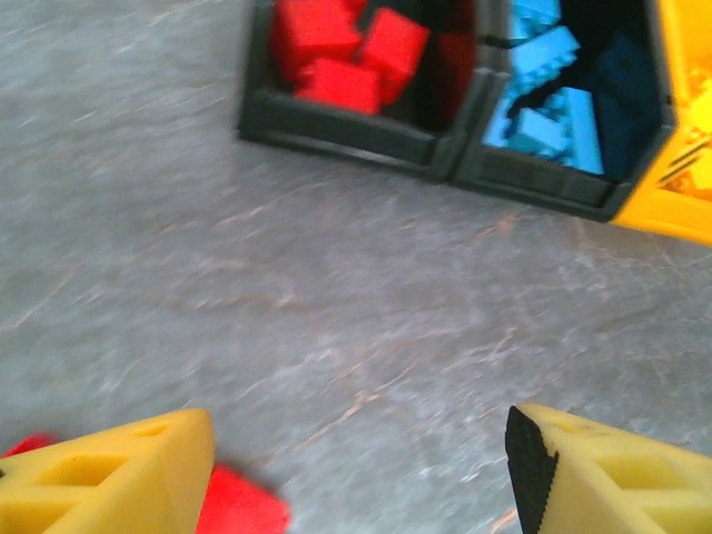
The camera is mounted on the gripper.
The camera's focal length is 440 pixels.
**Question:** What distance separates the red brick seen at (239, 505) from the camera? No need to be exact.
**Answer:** The red brick seen at (239, 505) appears at a camera distance of 19 cm.

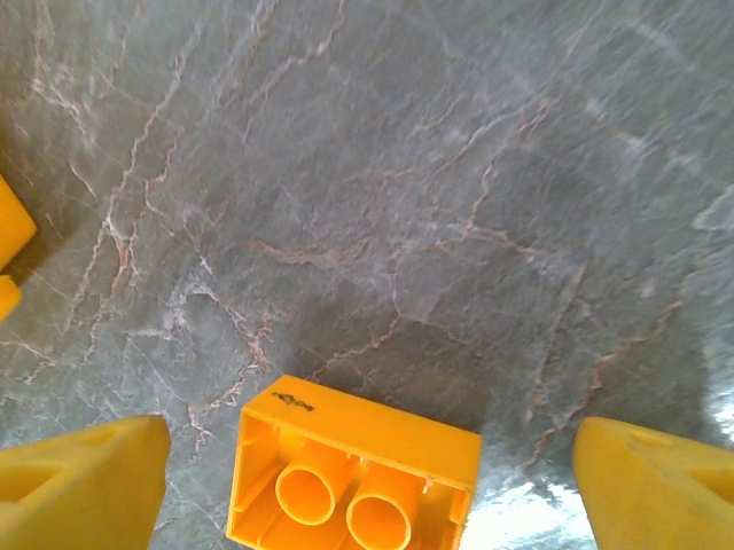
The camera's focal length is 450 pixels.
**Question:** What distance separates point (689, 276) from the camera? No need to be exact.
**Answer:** Point (689, 276) appears at a camera distance of 8 cm.

